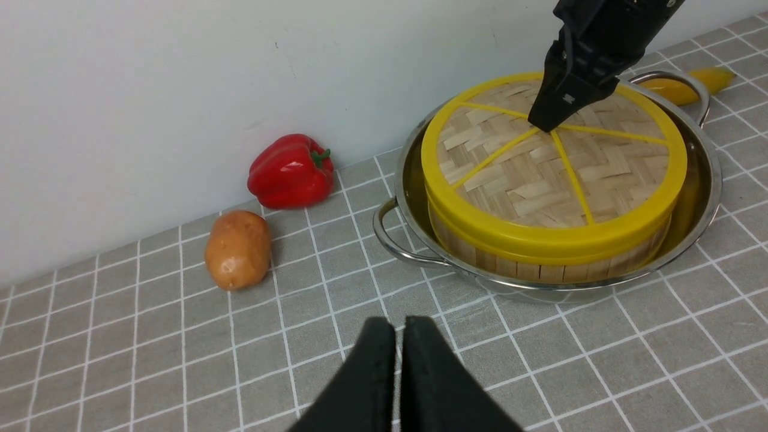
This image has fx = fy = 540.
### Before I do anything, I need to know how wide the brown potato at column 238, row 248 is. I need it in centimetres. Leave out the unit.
6.0

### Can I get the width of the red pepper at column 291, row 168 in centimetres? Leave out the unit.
9.0

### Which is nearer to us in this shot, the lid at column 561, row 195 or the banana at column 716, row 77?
lid

